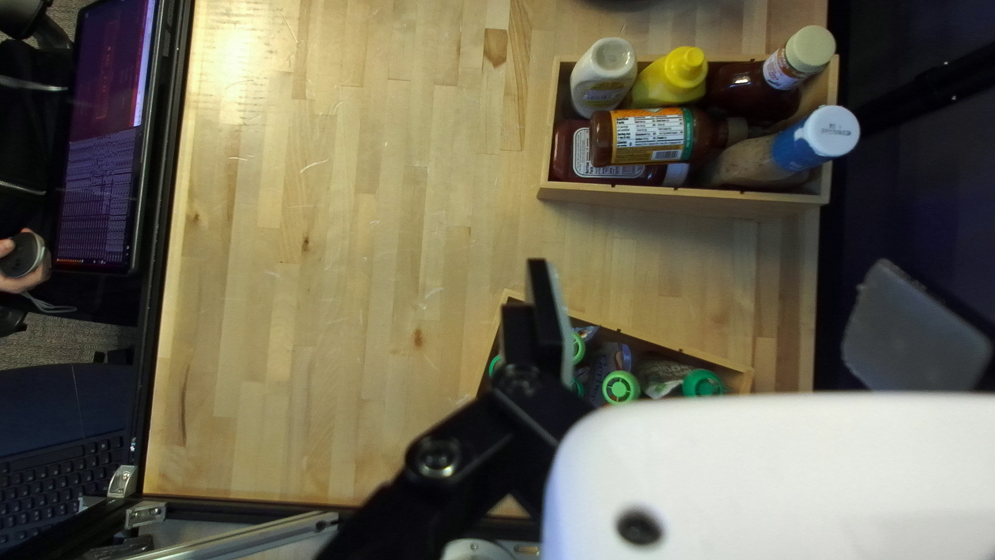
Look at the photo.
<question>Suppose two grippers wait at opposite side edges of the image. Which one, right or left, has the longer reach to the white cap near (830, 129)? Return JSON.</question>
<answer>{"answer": "left"}</answer>
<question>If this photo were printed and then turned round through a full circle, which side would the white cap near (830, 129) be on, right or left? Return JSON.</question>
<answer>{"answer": "right"}</answer>
